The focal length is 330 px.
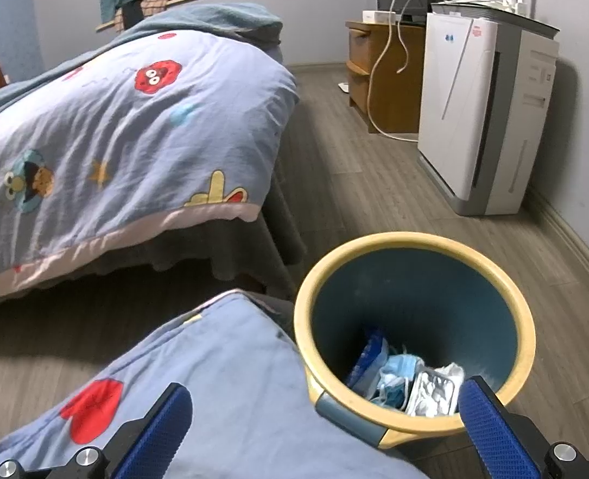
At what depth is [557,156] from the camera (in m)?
0.710

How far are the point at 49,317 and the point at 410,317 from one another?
0.898m

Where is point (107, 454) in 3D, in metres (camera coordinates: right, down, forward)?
(-0.051, 0.052, 0.063)

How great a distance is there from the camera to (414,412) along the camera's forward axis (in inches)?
14.69

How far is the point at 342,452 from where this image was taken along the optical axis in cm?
23.9

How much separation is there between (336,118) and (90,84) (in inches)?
50.97

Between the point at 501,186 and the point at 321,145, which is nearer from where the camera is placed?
the point at 501,186

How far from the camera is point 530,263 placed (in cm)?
70.5

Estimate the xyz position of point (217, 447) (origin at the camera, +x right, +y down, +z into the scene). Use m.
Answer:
(-0.075, 0.184, 0.255)

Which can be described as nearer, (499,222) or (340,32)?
(499,222)

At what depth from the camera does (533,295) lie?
0.627 meters

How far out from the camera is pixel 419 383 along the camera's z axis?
40.7cm

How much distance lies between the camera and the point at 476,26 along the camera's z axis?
595mm

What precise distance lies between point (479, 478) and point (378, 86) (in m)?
1.337

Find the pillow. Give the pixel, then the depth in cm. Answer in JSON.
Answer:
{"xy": [229, 410], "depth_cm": 28.4}

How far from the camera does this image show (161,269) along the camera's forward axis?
56.9cm

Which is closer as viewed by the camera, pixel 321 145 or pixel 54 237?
pixel 54 237

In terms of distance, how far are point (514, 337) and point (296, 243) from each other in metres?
0.420
